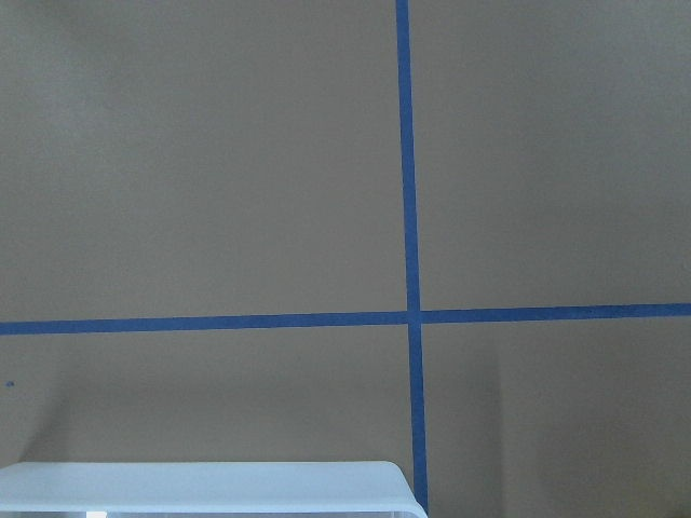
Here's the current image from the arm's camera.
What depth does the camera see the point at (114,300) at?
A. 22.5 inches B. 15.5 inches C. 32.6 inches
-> B
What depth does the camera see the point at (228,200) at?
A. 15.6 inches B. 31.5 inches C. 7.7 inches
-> A
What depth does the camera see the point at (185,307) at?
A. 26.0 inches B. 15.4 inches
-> B
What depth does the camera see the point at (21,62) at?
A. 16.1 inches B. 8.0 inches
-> A
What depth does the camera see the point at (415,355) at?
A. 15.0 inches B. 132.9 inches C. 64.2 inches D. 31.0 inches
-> A
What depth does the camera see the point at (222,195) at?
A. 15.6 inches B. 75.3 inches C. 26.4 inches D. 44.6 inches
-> A
